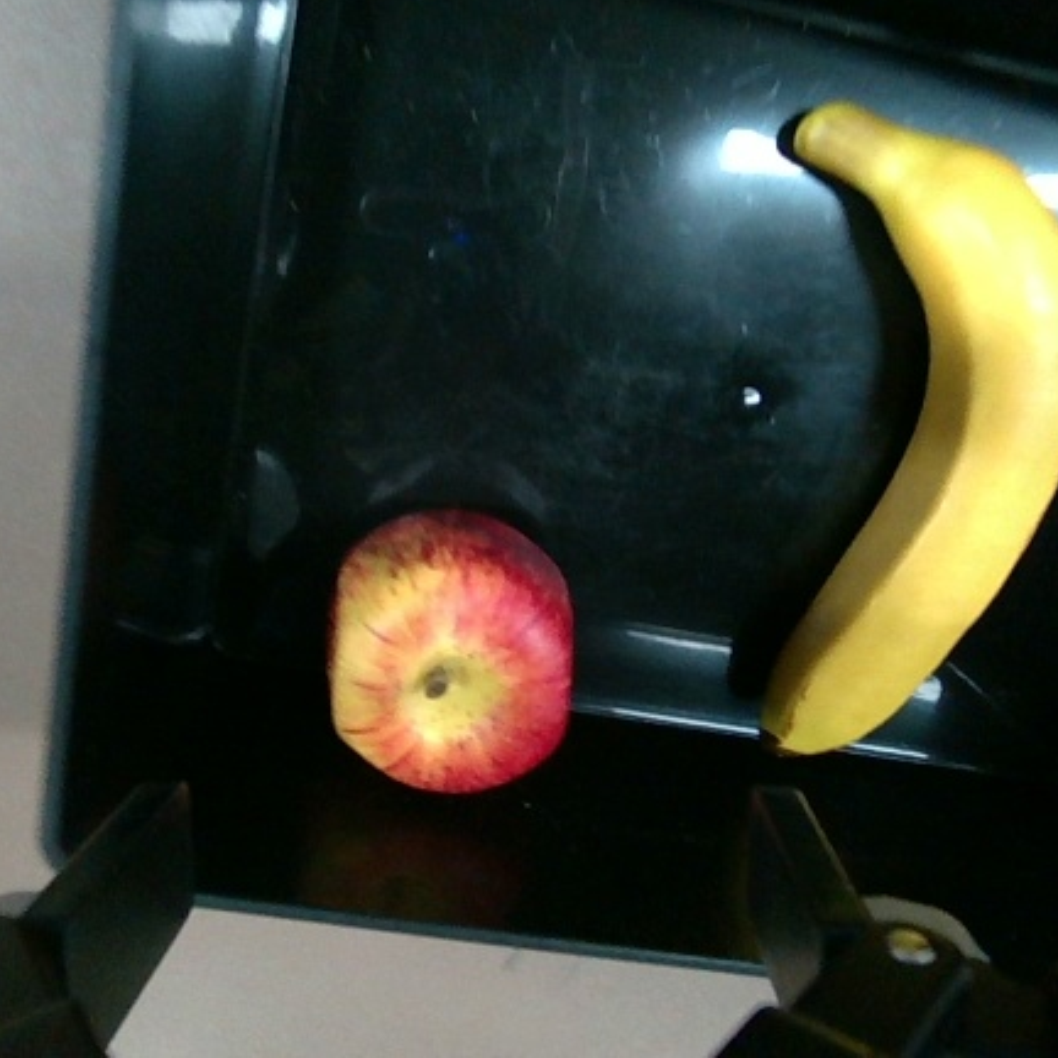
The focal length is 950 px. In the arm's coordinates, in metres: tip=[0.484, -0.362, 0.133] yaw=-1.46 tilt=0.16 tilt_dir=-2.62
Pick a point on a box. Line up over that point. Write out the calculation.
Box: pixel (547, 253)
Spot straight below the gripper: (468, 663)
Offset right in the picture ≈ 0.026 m
Offset up in the picture ≈ 0.098 m
Picture right, in the arm's axes = (cos(yaw), sin(yaw)) = (cos(-1.46), sin(-1.46)) = (0.111, -0.994)
Picture up, in the arm's axes = (-sin(yaw), cos(yaw)) = (0.994, 0.111)
Move = offset right × picture right + offset up × picture up = 0.026 × (0.111, -0.994) + 0.098 × (0.994, 0.111) = (0.100, -0.015) m
New position = tip + move = (0.484, -0.362) + (0.100, -0.015) = (0.584, -0.377) m
Length of the move = √(0.100² + (-0.015)²) = 0.101 m
Lined up already (within 0.02 m)? 0.101 ≥ 0.02, so no
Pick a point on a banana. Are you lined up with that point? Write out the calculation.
Banana: pixel (953, 420)
Spot straight below the gripper: (468, 663)
Offset right in the picture ≈ 0.137 m
Offset up in the picture ≈ 0.051 m
Picture right, in the arm's axes = (cos(yaw), sin(yaw)) = (cos(-1.46), sin(-1.46)) = (0.111, -0.994)
Picture up, in the arm's axes = (-sin(yaw), cos(yaw)) = (0.994, 0.111)
Move = offset right × picture right + offset up × picture up = 0.137 × (0.111, -0.994) + 0.051 × (0.994, 0.111) = (0.066, -0.131) m
New position = tip + move = (0.484, -0.362) + (0.066, -0.131) = (0.550, -0.493) m
Length of the move = √(0.066² + (-0.131)²) = 0.147 m
Lined up (within 0.02 m)? 0.147 ≥ 0.02, so no
